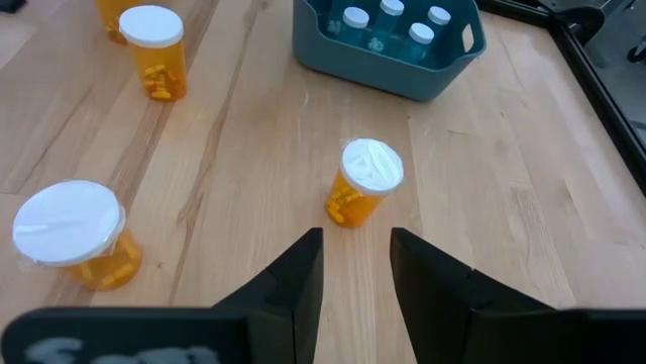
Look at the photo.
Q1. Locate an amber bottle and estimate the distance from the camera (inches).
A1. (364, 182), 8.5 inches

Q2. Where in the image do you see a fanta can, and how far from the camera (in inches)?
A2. I can't answer that: there isn't a fanta can in the photo.

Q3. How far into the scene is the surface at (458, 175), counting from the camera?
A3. 13.1 inches.

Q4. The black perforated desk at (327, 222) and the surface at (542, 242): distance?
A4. I don't see any black perforated desk in this image.

